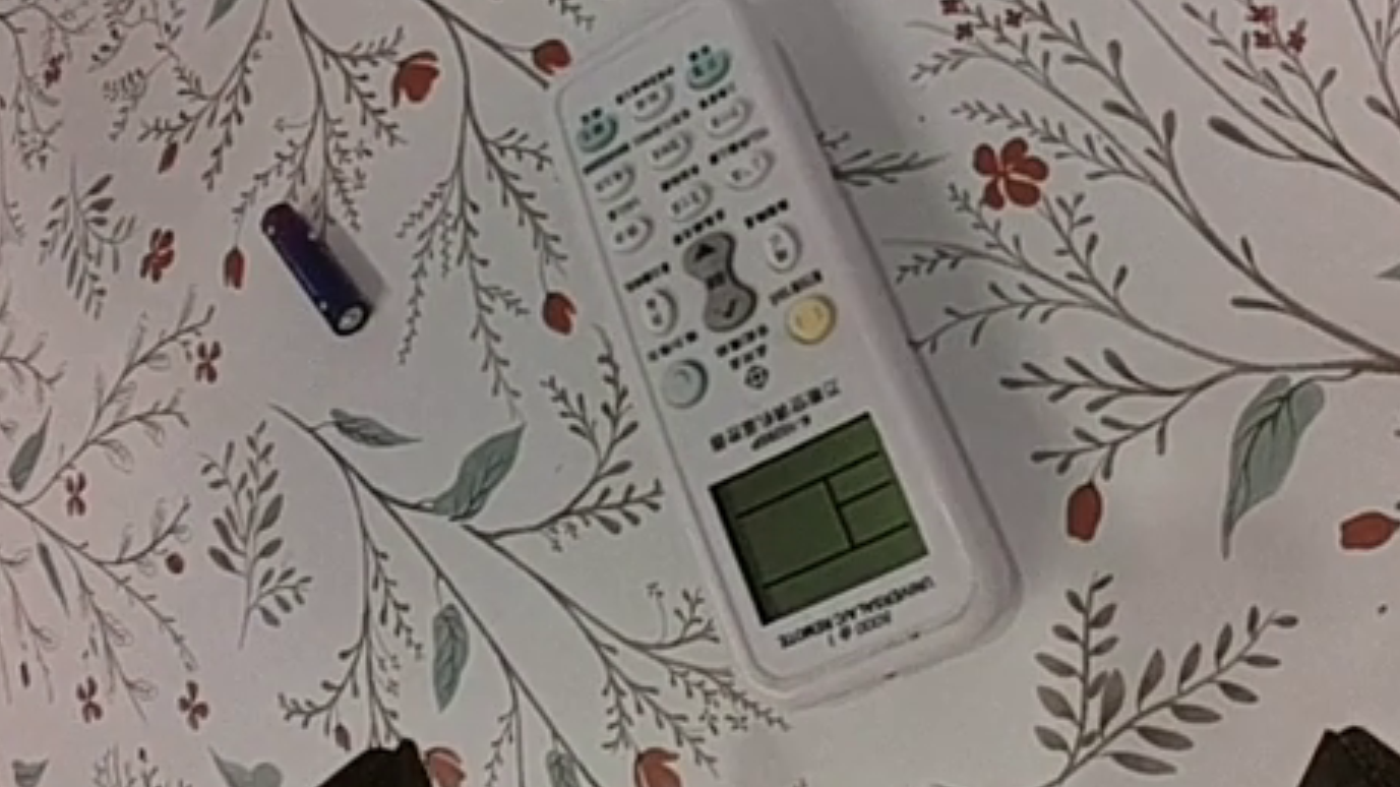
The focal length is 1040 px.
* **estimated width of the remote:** 46mm
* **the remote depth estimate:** 176mm
